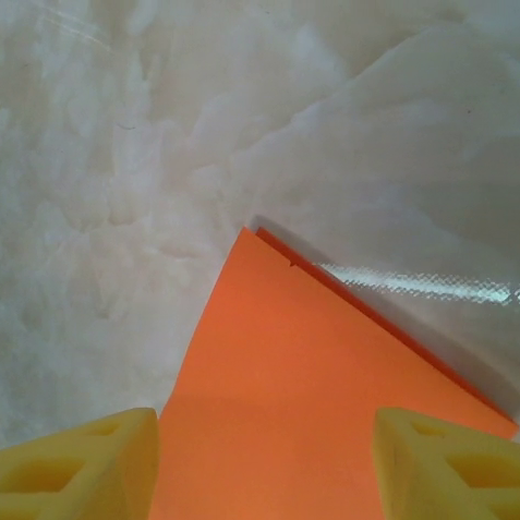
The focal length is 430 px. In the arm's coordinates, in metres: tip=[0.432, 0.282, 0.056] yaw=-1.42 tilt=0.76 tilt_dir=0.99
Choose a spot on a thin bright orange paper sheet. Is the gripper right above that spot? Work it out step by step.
Thin bright orange paper sheet: at (289, 371)
Going straight down, the gripper lands at: (351, 385)
Offset right in the image ≈ -0.022 m
Offset up in the image ≈ 0.001 m
Image right, in the arm's axes = (cos(yaw), sin(yaw)) = (cos(-1.42), sin(-1.42)) = (0.150, -0.989)
Image up, in the arm's axes = (-sin(yaw), cos(yaw)) = (0.989, 0.150)
Move = offset right * image right + offset up * image up = -0.022 * (0.150, -0.989) + 0.001 * (0.989, 0.150) = (-0.002, 0.022) m
New position = tip + move = (0.432, 0.282) + (-0.002, 0.022) = (0.430, 0.304) m
Length of the move = sqrt((-0.002)^2 + 0.022^2) = 0.022 m
Lined up (within 0.02 m)? 0.022 >= 0.02, so no
